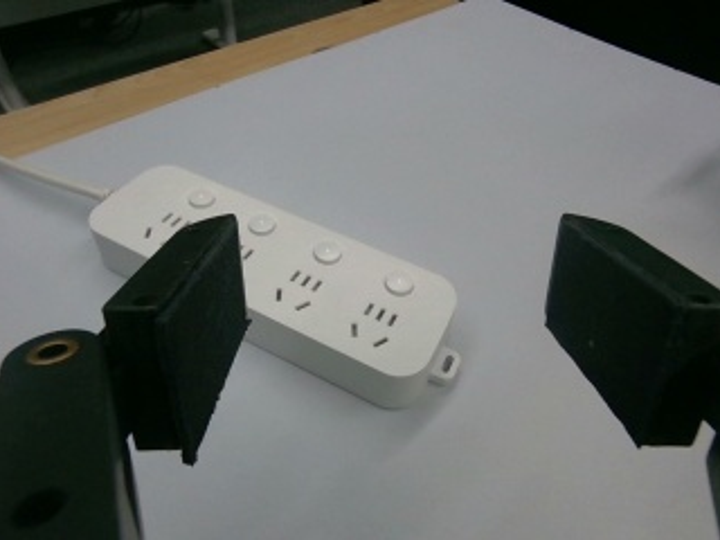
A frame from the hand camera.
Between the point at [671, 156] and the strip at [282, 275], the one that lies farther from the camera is the point at [671, 156].
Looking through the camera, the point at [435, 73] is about 0.474 m away.
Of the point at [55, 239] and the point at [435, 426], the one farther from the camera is the point at [55, 239].
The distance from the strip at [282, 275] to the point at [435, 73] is 0.315 m.
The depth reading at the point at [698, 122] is 0.446 m.
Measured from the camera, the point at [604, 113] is 0.446 m away.
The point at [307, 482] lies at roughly 0.216 m from the camera.
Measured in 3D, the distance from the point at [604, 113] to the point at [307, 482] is 0.414 m.
